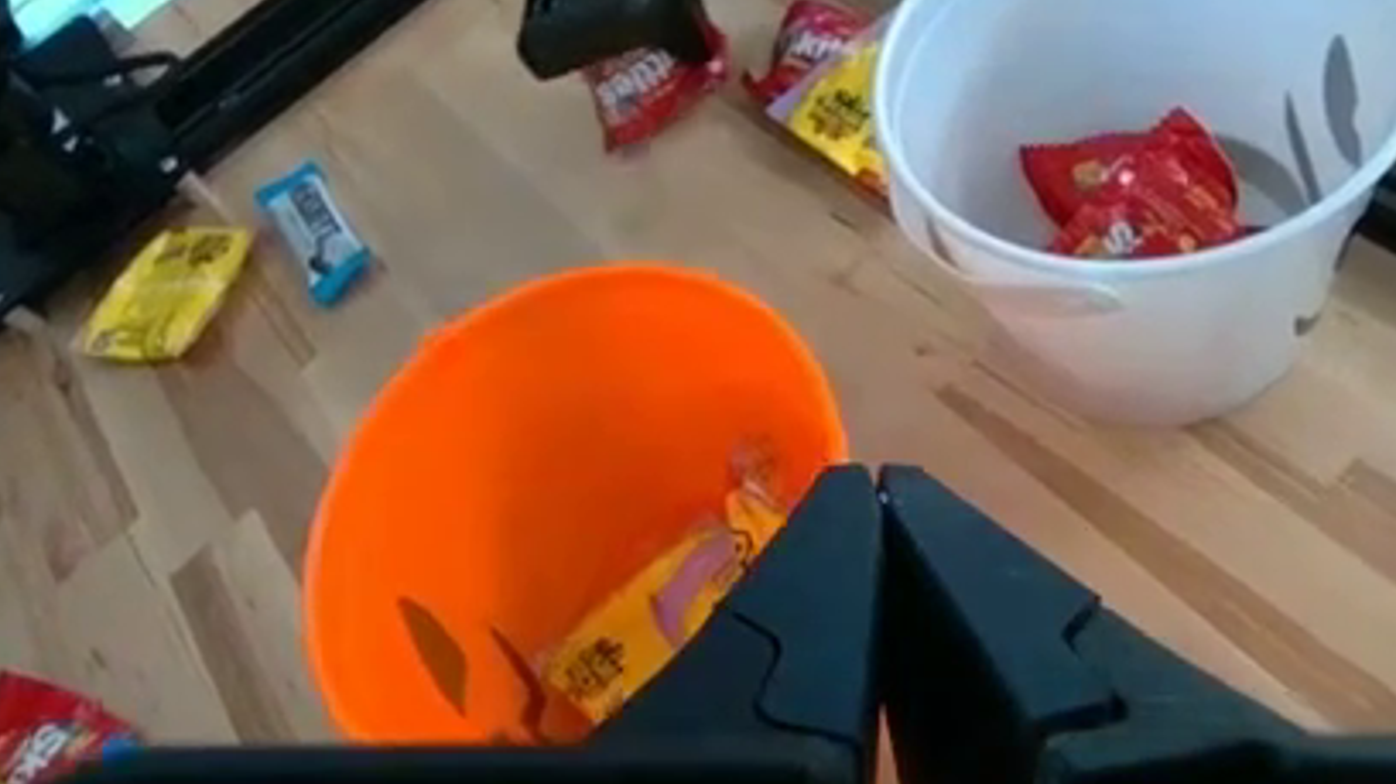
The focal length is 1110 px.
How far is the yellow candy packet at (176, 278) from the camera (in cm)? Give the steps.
Actual size ≈ 7.7 cm
Edges: (121, 361), (210, 228)
Apparent size = sqrt((210 - 121)^2 + (361 - 228)^2) = 160 px
Distance from the camera = focal length * actual size / apparent size = 1110 * 7.7 / 160 = 53.4 cm
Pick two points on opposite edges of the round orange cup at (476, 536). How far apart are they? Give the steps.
Actual size ≈ 14.5 cm
Edges: (315, 675), (753, 298)
Apparent size = sqrt((753 - 315)^2 + (675 - 298)^2) = 578 px
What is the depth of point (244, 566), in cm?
44.3
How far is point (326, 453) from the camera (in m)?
0.463
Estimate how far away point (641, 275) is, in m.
0.311
